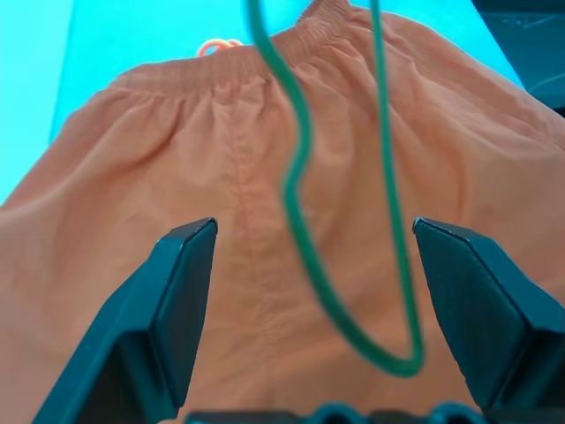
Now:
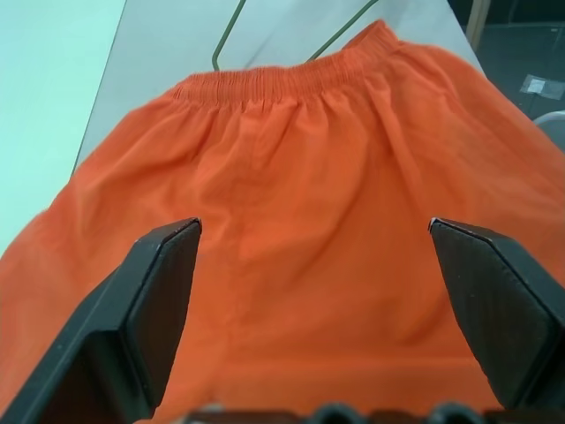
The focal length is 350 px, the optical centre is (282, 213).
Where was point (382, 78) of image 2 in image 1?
[349, 44]
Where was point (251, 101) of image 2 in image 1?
[218, 85]
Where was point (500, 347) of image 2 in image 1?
on the gripper
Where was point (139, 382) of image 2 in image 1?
on the gripper
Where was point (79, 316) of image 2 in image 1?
on the gripper
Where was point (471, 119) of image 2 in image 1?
[443, 79]
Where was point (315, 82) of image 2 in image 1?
[282, 57]
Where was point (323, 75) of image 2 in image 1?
[289, 49]
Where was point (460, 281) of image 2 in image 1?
on the gripper
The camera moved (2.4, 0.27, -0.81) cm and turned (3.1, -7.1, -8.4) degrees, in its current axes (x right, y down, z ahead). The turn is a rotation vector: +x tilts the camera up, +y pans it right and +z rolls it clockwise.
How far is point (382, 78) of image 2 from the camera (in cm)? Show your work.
In image 1: (349, 44)
Lens distortion: small
Without the rotation = (349, 44) rotated by (-3.1, 7.1, 8.4) degrees = (416, 76)
Parallax in x = 416 − 382 = 34 px
Pixels from centre = 416 − 282 = 134 px
Depth = (focal length × move right − pixels from centre × move ahead) ÷ parallax = (350 × 2.4 − 134 × (-0.81)) ÷ 34 = (840 − (-108.54)) ÷ 34 = 948.54 ÷ 34 = 27.9 cm
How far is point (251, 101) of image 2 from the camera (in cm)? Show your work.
In image 1: (218, 85)
Lens distortion: small
Without the rotation = (218, 85) rotated by (-3.1, 7.1, 8.4) degrees = (280, 103)
Parallax in x = 280 − 251 = 29 px
Pixels from centre = 280 − 282 = -2 px
Depth = (focal length × move right − pixels from centre × move ahead) ÷ parallax = (350 × 2.4 − (-2) × (-0.81)) ÷ 29 = (840 − 1.62) ÷ 29 = 838.38 ÷ 29 = 28.9 cm
